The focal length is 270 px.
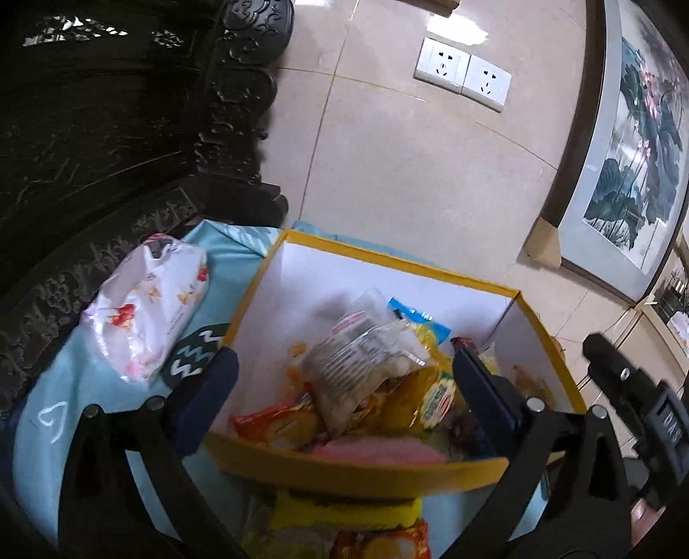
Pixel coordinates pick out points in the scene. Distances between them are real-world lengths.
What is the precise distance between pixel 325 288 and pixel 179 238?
0.240 meters

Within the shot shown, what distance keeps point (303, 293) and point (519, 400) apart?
11.31 inches

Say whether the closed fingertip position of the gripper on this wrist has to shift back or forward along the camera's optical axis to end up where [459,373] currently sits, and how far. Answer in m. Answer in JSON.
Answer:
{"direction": "back", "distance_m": 0.033}

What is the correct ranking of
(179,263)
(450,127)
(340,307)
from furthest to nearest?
(450,127) → (340,307) → (179,263)

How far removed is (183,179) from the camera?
0.376 metres

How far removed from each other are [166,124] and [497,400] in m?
0.466

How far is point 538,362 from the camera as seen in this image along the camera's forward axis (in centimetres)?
24.1

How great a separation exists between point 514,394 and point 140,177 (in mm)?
438

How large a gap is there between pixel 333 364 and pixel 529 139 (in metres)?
0.518

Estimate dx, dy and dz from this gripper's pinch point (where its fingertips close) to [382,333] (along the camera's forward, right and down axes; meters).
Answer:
(0.076, 0.031, 0.013)

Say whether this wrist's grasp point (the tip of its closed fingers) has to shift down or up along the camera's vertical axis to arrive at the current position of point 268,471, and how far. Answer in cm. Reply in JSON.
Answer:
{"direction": "down", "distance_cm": 7.9}

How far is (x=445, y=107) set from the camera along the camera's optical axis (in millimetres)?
367

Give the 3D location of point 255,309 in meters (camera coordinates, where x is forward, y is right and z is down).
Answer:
(0.210, -0.073, 0.030)

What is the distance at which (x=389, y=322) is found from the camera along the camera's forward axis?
21.4 cm

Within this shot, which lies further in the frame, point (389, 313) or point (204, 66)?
point (204, 66)

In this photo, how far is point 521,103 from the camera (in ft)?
1.086

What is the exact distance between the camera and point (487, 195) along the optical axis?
1.444ft

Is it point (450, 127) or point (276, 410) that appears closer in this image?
point (276, 410)

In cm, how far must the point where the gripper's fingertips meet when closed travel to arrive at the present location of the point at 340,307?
20.8

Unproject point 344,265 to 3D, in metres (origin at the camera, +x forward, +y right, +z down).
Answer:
(0.303, 0.001, -0.010)

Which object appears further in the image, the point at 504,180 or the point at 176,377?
the point at 504,180

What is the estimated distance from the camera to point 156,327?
0.213m

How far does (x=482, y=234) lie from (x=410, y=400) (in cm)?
42.2

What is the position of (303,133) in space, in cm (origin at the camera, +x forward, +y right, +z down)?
(42.0, -7.1, -25.0)

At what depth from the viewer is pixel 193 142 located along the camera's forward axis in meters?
0.355

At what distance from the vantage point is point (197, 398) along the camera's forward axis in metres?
0.068

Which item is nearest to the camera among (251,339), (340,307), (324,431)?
(324,431)
